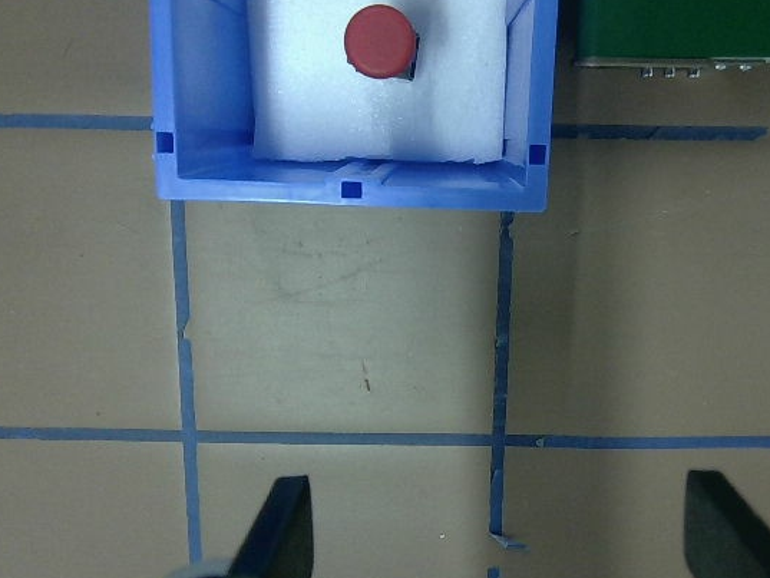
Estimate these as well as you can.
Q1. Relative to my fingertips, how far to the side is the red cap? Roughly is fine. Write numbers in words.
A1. Left five centimetres

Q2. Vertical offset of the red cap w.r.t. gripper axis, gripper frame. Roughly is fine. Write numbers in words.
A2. Up fifteen centimetres

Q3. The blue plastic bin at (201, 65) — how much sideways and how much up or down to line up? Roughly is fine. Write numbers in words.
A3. Left fourteen centimetres, up fourteen centimetres

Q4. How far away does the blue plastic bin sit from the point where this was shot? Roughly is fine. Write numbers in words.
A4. Thirty-six centimetres

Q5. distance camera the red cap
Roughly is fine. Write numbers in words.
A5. Thirty-six centimetres

